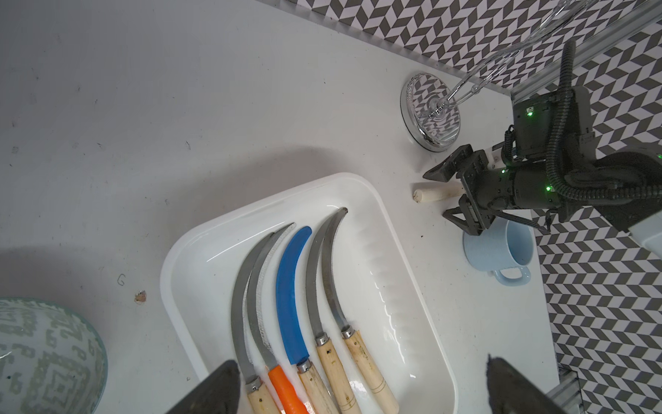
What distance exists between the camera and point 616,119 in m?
0.506

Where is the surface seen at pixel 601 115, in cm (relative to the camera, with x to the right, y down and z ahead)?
(60.4, -19.4, 52.5)

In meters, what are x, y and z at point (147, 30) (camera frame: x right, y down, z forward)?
(-0.215, -0.193, 0.322)

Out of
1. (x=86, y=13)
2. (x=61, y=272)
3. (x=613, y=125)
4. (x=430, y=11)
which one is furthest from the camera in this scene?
(x=613, y=125)

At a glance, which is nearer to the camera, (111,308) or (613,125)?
(111,308)

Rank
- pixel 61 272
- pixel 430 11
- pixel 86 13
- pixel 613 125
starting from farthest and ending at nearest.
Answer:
1. pixel 613 125
2. pixel 430 11
3. pixel 86 13
4. pixel 61 272

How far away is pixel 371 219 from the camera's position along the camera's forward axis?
35.1 cm

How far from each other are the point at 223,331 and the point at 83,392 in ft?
0.370

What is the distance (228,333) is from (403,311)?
0.792 feet

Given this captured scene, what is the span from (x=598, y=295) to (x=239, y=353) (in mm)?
774

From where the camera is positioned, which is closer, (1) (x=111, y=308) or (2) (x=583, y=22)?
(1) (x=111, y=308)

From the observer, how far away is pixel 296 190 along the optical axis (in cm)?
28.5

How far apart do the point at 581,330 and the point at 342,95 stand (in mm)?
765

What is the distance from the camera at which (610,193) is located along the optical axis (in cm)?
21.7

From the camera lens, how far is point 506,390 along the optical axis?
68 millimetres

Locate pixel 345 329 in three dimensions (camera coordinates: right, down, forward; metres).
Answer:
(0.022, 0.161, 0.339)

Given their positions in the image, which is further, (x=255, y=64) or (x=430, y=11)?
(x=430, y=11)

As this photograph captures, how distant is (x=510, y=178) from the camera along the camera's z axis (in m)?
0.309

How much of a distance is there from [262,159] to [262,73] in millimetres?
120

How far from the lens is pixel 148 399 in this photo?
0.824 feet

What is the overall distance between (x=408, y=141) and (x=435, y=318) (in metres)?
0.307

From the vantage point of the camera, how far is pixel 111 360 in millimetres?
245

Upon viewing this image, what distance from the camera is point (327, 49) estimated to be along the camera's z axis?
425 millimetres
